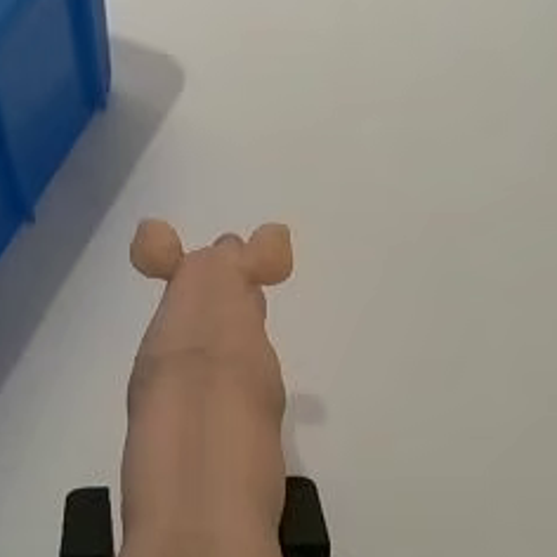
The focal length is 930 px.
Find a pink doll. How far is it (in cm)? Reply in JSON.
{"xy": [201, 400], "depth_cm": 16.1}
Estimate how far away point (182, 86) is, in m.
0.288
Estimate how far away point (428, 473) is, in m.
0.208
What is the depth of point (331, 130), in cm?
27.4
